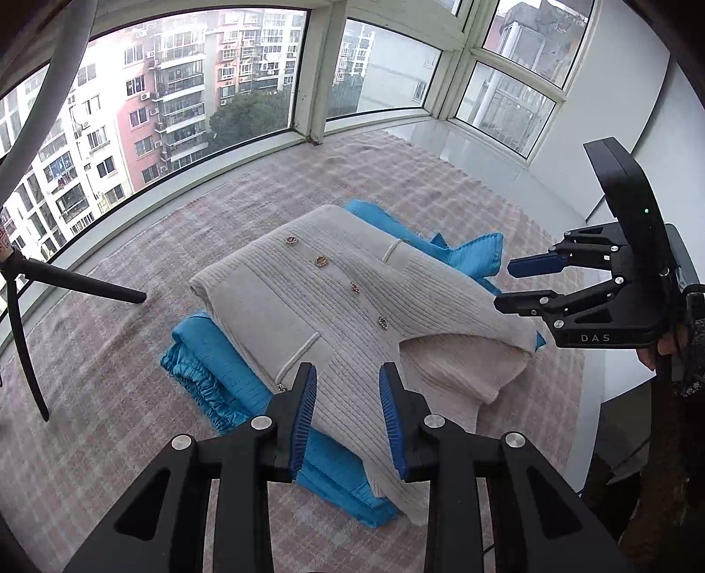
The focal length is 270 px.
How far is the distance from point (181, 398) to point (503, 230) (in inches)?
24.73

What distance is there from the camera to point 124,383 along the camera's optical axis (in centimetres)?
21.8

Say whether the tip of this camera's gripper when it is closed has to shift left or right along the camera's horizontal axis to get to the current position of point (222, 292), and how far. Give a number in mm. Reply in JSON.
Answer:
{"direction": "left", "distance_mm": 106}

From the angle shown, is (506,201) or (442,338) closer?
(442,338)

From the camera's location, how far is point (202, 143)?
1.262 feet

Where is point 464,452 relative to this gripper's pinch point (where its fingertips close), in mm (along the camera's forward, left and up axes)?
(-70, -32, -8)

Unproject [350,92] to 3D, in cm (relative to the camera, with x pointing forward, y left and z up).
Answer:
(57.7, -0.5, 54.4)

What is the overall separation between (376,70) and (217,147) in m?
0.52

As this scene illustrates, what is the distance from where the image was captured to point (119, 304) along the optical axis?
0.26 metres

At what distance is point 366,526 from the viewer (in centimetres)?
19.3

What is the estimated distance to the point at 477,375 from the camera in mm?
236

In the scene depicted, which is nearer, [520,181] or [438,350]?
[438,350]

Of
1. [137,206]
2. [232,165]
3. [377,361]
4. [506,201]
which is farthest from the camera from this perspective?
[506,201]

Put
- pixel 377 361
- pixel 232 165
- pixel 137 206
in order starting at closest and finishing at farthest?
1. pixel 377 361
2. pixel 137 206
3. pixel 232 165

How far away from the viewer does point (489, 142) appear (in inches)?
34.56

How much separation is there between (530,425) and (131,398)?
0.50 m

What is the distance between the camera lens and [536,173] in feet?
2.73

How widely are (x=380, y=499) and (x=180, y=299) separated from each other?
29.9 centimetres

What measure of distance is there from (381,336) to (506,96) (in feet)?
3.79

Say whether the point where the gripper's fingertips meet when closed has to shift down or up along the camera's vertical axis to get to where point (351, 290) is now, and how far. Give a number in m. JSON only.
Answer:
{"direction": "up", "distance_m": 0.040}

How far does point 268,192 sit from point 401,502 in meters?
0.45

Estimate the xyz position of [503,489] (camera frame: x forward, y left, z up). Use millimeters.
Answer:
(50, -42, -52)

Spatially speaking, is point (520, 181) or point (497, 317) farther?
point (520, 181)

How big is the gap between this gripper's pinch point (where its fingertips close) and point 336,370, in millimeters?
85

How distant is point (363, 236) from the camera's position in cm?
28.1

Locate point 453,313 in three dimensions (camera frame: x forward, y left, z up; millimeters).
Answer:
(242, -98, -16)

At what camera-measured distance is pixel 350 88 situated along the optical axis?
56.5 cm
